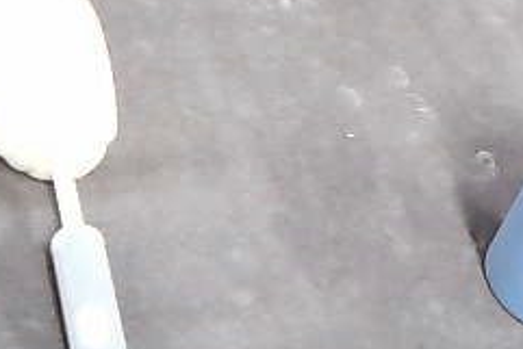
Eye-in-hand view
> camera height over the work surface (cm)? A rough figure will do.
33
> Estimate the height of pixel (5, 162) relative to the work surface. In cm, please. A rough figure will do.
0
